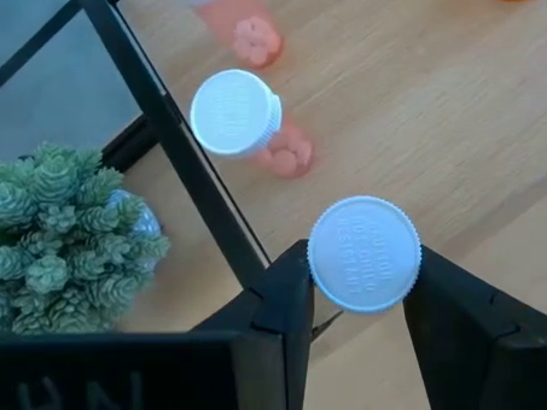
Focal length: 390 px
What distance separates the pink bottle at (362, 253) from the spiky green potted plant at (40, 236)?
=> 235 millimetres.
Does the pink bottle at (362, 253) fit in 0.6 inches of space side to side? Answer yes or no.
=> No.
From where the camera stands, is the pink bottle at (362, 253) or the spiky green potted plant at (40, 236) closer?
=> The pink bottle.
